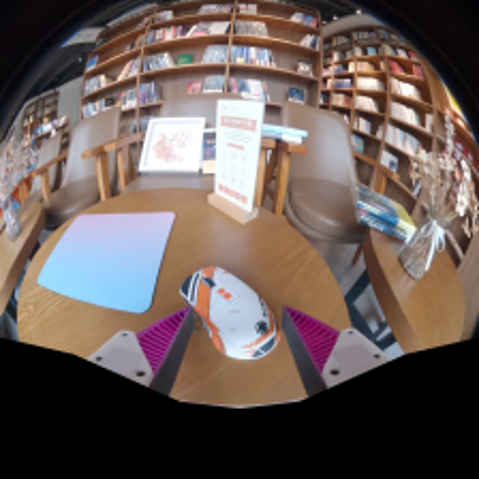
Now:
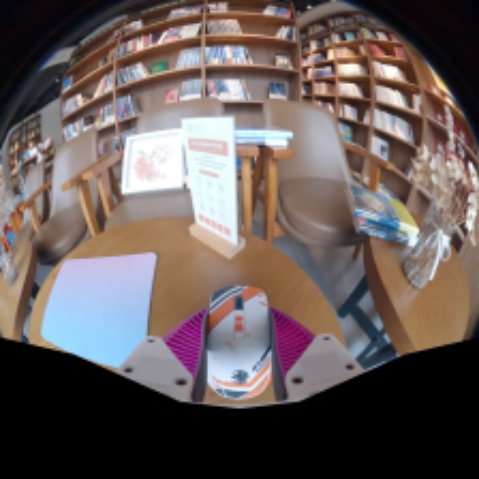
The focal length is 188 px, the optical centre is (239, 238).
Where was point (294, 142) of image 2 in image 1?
[307, 142]
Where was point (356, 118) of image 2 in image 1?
[369, 131]
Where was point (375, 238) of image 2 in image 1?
[374, 230]
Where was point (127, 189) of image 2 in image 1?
[144, 167]
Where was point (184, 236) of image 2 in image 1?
[202, 203]
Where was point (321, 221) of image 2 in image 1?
[326, 215]
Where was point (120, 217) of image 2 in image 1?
[136, 189]
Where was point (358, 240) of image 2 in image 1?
[359, 239]
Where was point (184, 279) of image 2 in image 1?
[200, 235]
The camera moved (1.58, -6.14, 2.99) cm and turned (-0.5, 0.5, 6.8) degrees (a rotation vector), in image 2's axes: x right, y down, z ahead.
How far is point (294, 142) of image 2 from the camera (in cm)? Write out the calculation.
In image 1: (307, 142)
Lens distortion: too large to triangulate
Estimated depth: about 78.1 cm
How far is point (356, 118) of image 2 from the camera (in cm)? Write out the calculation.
In image 1: (369, 131)
Lens distortion: too large to triangulate
Estimated depth: about 179.9 cm
